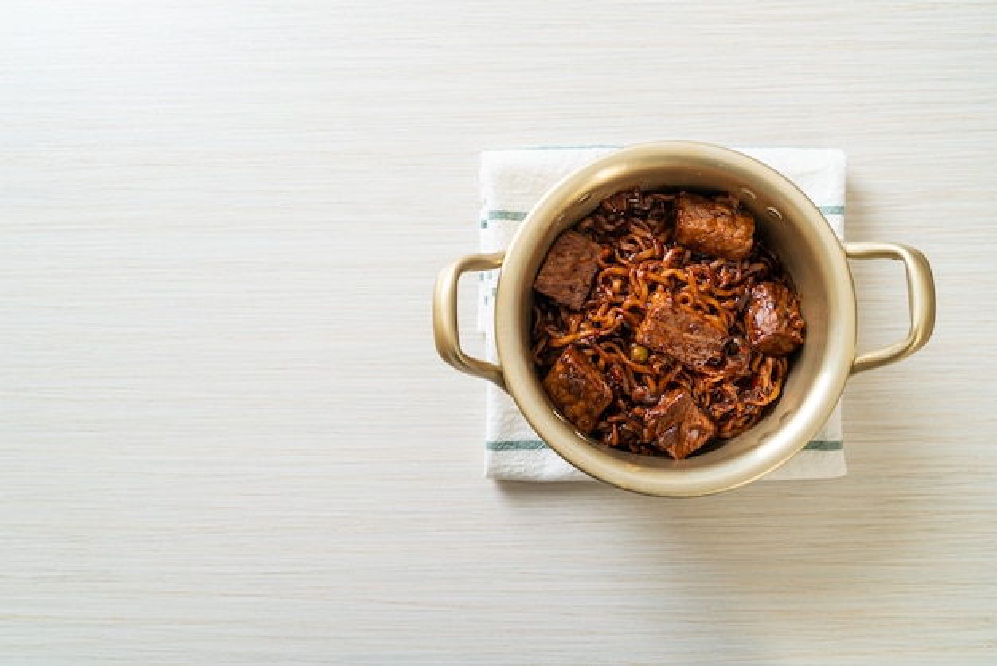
Check whether the folded cloth measures more than 500 mm from side to side. Write 1 for yes and 0 for no. Answer: 0
Across, is the black bean sauce noodle @ (628, 303) bigger than 200 mm? Write 1 for yes and 0 for no. Answer: 0
Is the folded cloth farther from the camera than the pot handle @ (449, 317), or is it the other way around? Answer: the folded cloth
What's the distance to the brass colored pot @ (787, 242) from the camera position, in millimetres? Answer: 559 mm
I'd like the real length of the brass colored pot @ (787, 242), please. Measure in millimetres. Answer: 235 mm
Could you estimate how far the black bean sauce noodle @ (628, 303) is from the camera, in millimetres? Answer: 570 mm
